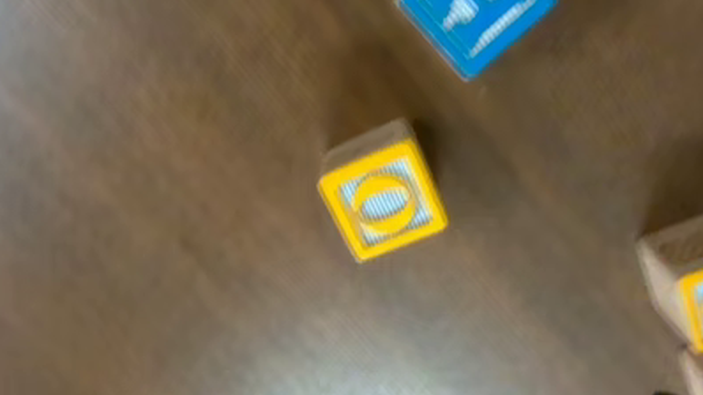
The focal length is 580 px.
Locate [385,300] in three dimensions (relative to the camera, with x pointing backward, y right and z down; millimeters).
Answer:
(-221, 13, 40)

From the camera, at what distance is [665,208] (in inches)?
8.01

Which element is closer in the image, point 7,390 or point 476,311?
point 476,311

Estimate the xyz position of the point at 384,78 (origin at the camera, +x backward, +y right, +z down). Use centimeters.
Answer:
(-19.3, 1.0, -3.9)

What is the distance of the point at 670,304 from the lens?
0.198 meters

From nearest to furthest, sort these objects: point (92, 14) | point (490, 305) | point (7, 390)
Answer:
1. point (92, 14)
2. point (490, 305)
3. point (7, 390)

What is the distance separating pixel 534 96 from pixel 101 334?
0.630 feet

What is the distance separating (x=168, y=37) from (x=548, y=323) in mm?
172

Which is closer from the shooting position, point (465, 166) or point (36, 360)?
point (465, 166)

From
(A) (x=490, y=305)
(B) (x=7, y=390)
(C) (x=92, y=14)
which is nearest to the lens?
(C) (x=92, y=14)

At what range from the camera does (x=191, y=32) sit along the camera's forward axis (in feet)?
0.624

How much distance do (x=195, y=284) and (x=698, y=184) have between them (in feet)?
0.606

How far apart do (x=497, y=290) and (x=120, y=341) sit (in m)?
0.155

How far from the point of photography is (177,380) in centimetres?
23.9

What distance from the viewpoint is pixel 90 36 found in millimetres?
192

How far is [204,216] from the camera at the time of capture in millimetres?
212

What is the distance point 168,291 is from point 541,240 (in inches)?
5.66

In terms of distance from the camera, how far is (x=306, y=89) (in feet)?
0.639

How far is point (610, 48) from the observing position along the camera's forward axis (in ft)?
0.612

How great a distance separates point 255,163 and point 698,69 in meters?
0.147

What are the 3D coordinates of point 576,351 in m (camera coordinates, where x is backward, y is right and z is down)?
(-0.224, 0.088, 0.061)

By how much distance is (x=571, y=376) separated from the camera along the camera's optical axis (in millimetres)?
228
